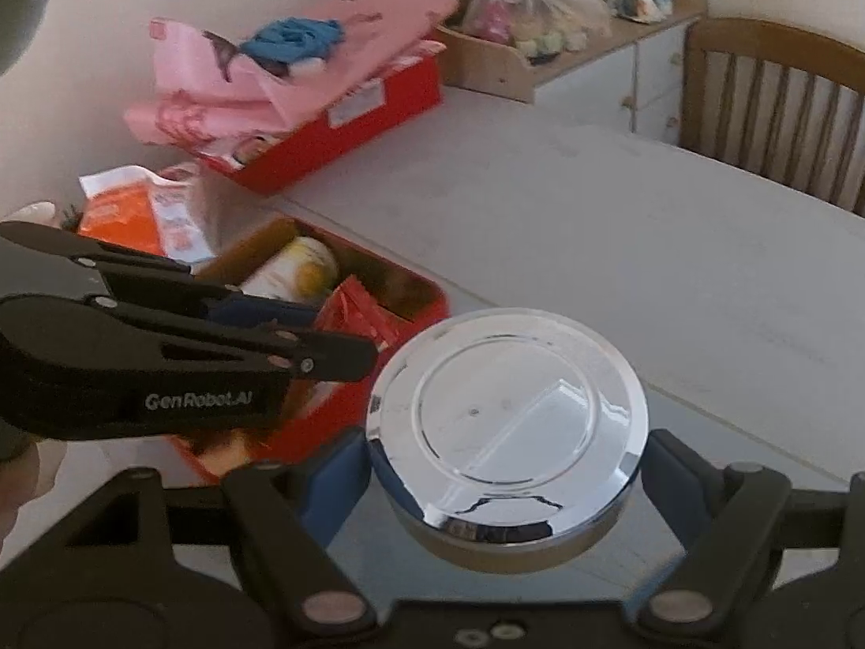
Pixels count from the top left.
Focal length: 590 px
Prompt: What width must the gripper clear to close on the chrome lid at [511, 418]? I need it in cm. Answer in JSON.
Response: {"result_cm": 6.8}

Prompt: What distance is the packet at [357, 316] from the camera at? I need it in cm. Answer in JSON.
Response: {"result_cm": 23.3}

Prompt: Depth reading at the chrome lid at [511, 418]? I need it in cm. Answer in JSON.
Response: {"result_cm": 13.9}

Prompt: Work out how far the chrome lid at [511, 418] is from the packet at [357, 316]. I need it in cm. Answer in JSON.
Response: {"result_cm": 11.5}

